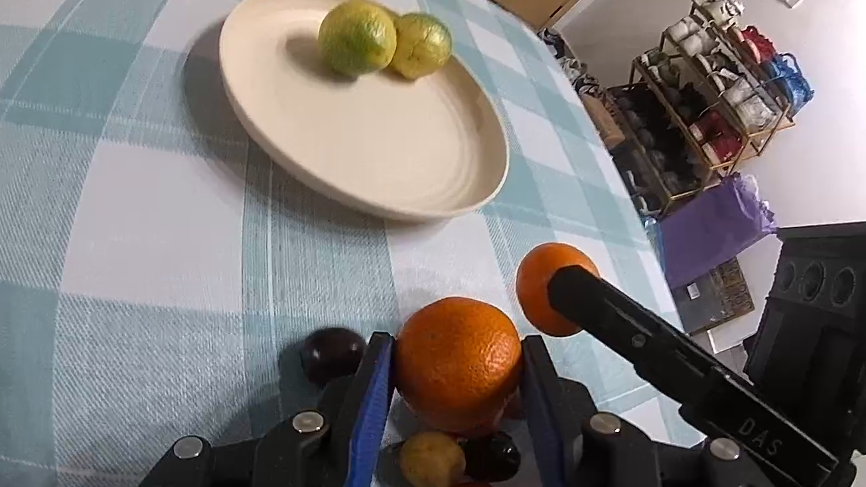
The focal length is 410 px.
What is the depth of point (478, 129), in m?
0.29
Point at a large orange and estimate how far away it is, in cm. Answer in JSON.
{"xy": [458, 359], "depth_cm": 11.3}
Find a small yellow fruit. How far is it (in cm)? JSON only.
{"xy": [432, 461], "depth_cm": 13.9}
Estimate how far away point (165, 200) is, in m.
0.14
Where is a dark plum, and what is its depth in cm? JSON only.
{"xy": [495, 456], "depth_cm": 15.6}
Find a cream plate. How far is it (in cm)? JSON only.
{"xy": [402, 169], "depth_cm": 23.9}
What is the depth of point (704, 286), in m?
1.50
